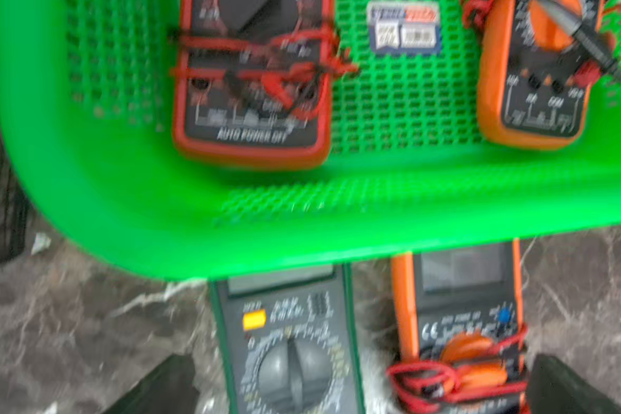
Prompt: In the image from the wrist camera, what shift lines the gripper up on the orange multimeter at [540, 15] in inches?
Response: Right by 4.6 in, up by 2.8 in

Prompt: What forward advance puts the fingertips level with the red-black multimeter at [254, 17] in inches?
Response: 5.8 in

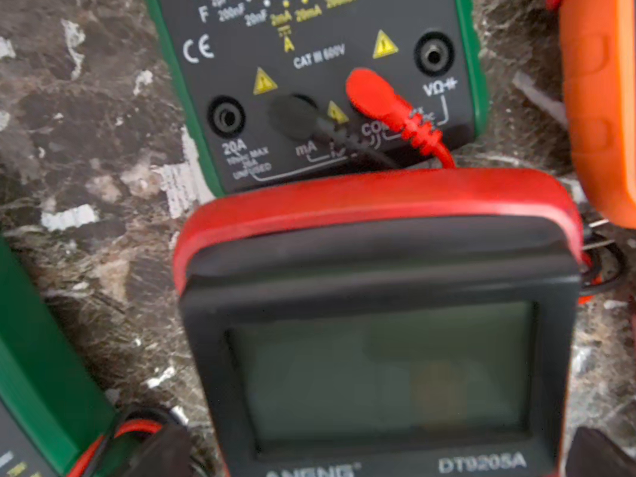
Prompt: In the image from the wrist camera, what shift lines the gripper up on the red ANENG multimeter in inches?
Response: Left by 0.0 in, up by 0.9 in

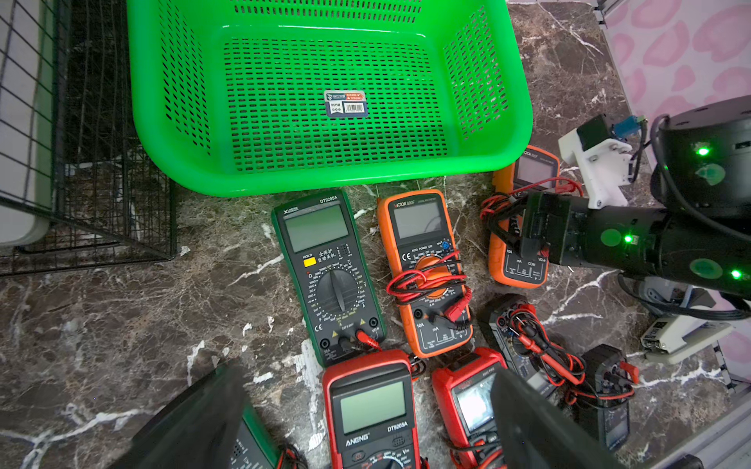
Prompt: In the image from the wrist camera, what shift lines the gripper up on the basket at [325, 179] in inches?
Response: Left by 1.4 in, up by 1.0 in

